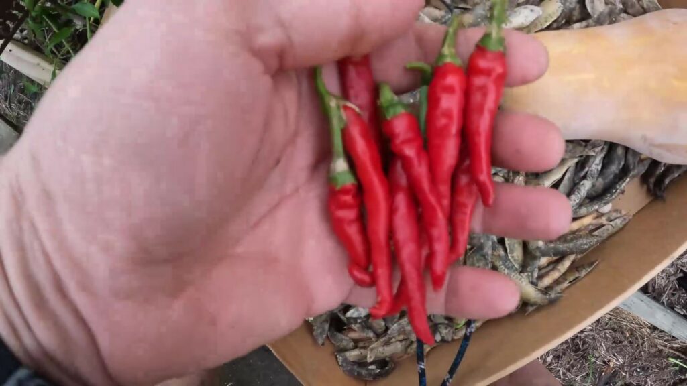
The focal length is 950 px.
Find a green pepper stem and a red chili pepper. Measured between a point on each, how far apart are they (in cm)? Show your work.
Green pepper stem: at (335, 133), depth ~ 26.7 cm
Red chili pepper: at (345, 194), depth ~ 27.1 cm
Difference in the image plane ~ 1.8 cm
Depth difference = 27.1 - 26.7 = 0.4 cm
Straight-line distance = sqrt(difference in the image plane**2 + depth difference**2) = sqrt(1.8**2 + 0.4**2) = 1.8 cm
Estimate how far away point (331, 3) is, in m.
0.25
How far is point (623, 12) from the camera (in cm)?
34.1
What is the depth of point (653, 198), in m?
0.33
